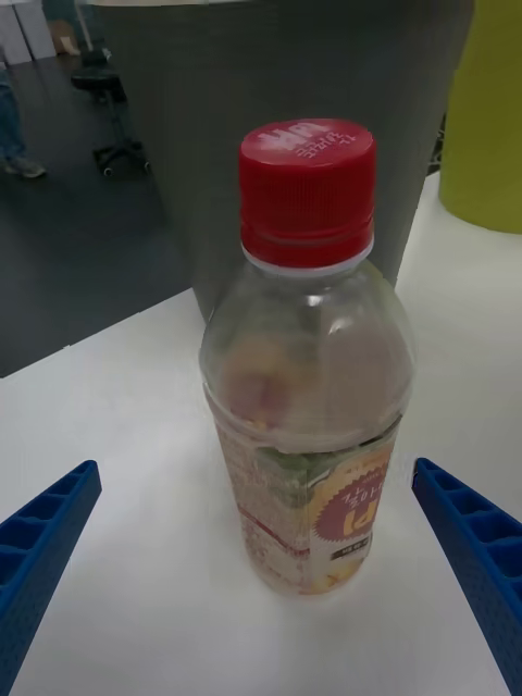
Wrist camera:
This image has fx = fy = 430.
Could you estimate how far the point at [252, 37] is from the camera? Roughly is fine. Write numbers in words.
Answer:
six inches
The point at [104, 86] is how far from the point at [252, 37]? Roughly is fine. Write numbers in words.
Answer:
ninety-seven inches
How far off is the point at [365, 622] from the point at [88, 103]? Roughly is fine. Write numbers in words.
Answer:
one hundred eighty-two inches
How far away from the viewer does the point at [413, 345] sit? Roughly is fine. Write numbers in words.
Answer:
thirteen inches
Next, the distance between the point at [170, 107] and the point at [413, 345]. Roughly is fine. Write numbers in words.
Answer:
nine inches
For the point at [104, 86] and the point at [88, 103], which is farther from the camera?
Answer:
the point at [88, 103]
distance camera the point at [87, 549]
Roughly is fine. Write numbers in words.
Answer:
ten inches
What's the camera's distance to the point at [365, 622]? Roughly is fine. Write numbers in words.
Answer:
eight inches
